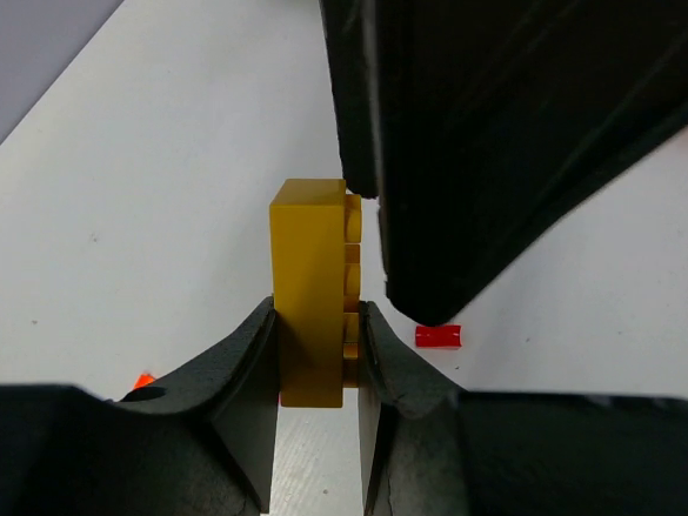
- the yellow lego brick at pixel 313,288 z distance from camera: 4.9 inches
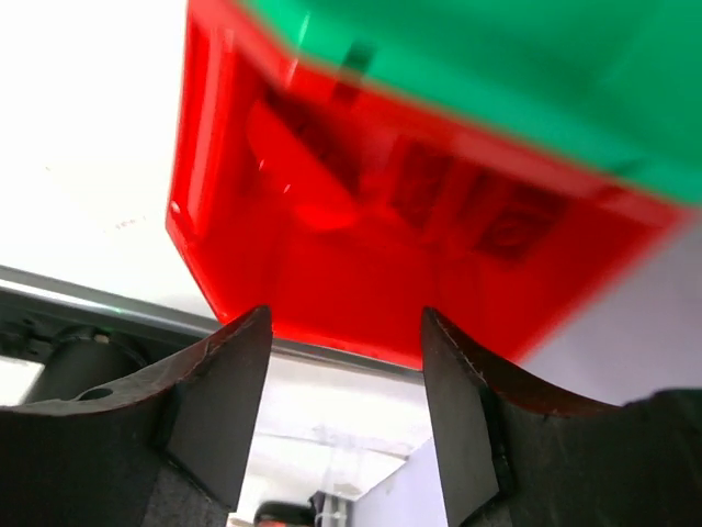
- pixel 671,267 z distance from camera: 8.9 inches
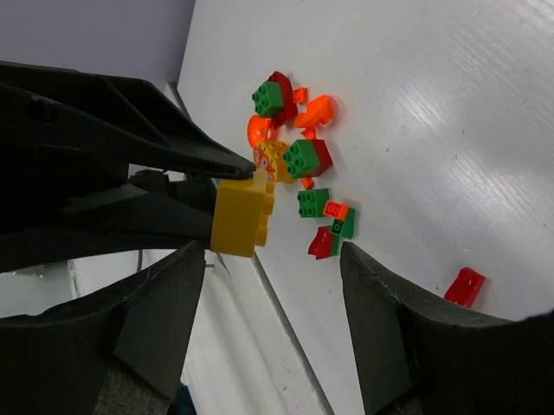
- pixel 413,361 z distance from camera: 2.5 inches
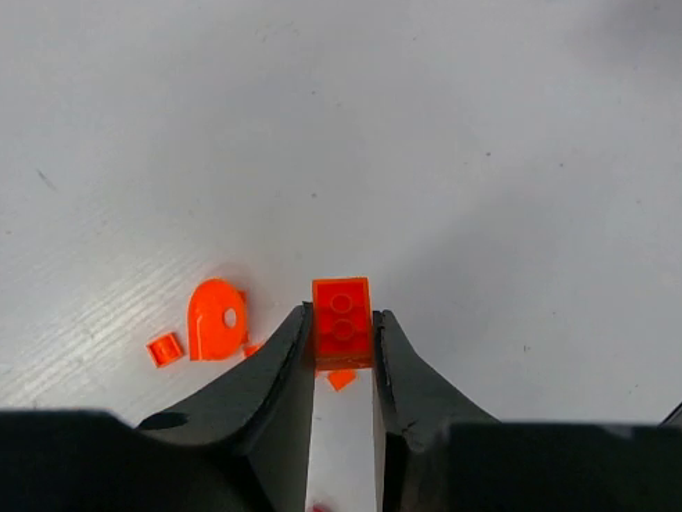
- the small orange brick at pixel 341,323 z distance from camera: 5.8 inches
